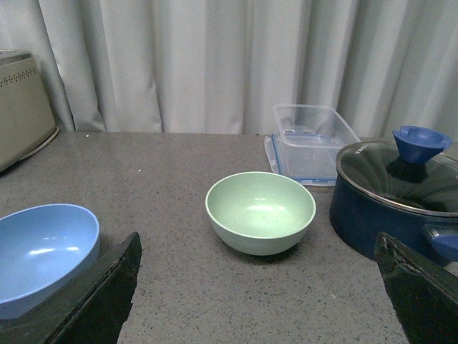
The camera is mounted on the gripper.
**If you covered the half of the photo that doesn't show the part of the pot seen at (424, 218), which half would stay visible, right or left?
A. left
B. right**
B

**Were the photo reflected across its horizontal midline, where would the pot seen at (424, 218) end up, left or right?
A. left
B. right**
B

